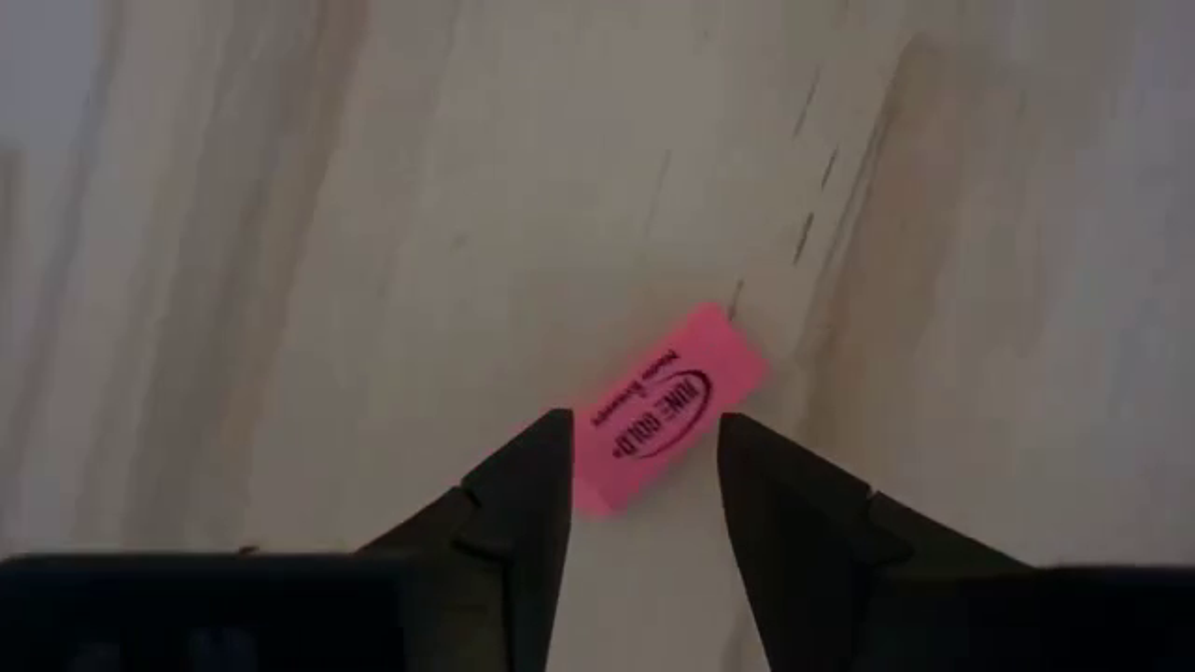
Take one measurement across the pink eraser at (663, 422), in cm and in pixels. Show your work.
Actual size ≈ 2.0 cm
Endpoints: (624, 377), (685, 448)
Size in the image = √((685 - 624)² + (448 - 377)²) = 94 px
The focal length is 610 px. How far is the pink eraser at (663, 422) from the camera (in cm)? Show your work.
Depth = focal length × actual size / size in the image = 610 × 2.0 / 94 = 13.0 cm
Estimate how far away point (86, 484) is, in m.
0.132
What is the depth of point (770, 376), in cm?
13.1
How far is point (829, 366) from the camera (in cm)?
13.1
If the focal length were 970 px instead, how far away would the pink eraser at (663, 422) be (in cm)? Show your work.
Depth = focal length × actual size / size in the image = 970 × 2.0 / 94 = 20.6 cm
